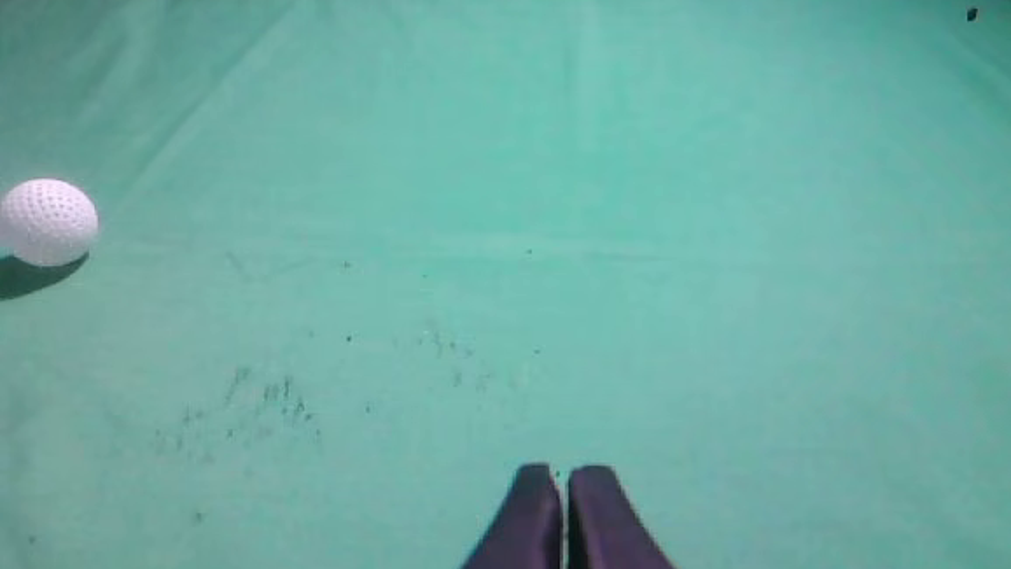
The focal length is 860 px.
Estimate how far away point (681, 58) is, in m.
0.56
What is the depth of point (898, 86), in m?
0.51
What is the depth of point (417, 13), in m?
0.64
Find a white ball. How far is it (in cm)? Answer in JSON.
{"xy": [48, 219], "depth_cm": 37.4}
